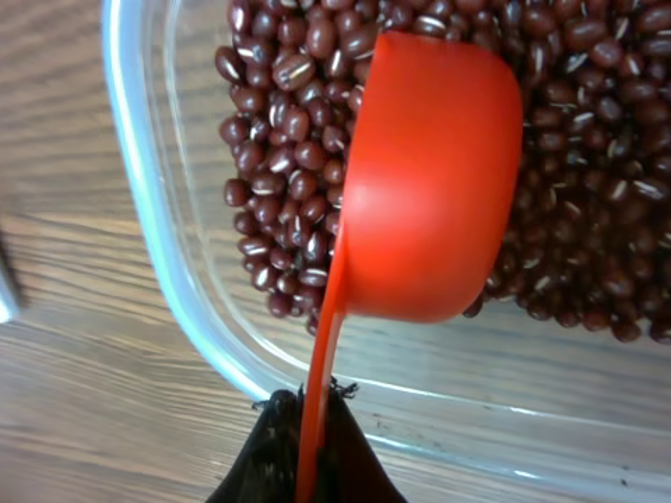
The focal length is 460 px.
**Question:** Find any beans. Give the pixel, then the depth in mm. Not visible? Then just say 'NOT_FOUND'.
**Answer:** (629, 168), 107 mm

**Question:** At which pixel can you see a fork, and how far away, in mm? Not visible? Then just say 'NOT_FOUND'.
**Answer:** NOT_FOUND

